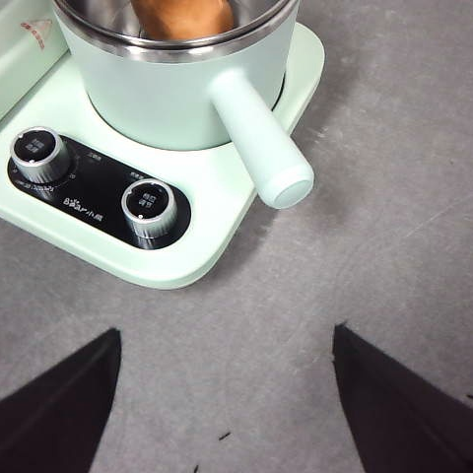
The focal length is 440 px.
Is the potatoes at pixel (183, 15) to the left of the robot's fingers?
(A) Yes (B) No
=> (A)
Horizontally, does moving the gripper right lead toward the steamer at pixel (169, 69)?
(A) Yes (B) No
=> (B)
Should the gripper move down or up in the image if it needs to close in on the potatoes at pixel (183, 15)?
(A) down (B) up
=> (B)
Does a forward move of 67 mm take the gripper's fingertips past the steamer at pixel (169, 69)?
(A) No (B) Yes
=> (A)
